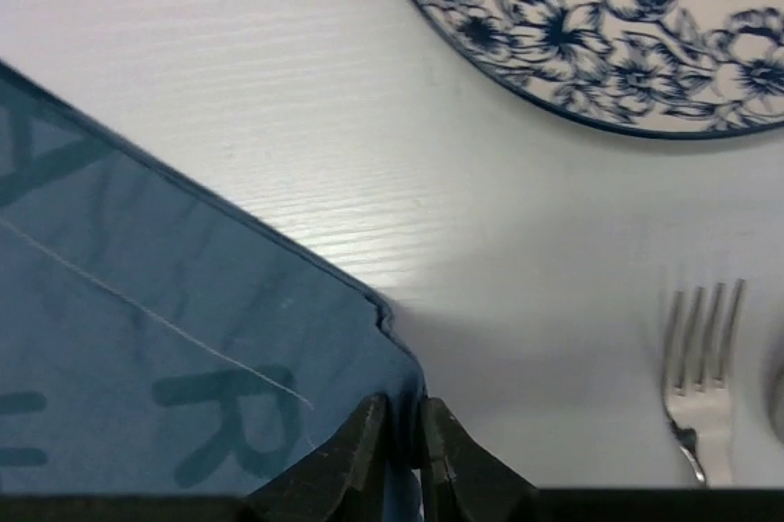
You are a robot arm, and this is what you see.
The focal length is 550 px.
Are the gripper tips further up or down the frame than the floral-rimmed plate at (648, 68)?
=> The gripper tips are further down in the frame.
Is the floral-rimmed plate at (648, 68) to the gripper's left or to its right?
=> It's right for the floral-rimmed plate at (648, 68).
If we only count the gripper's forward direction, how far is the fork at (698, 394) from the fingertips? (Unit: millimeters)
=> 30 mm more.
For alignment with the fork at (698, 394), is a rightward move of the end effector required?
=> yes
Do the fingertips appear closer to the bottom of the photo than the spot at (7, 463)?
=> No.
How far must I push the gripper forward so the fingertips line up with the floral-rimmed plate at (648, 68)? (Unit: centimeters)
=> About 9.6 cm, forward only.
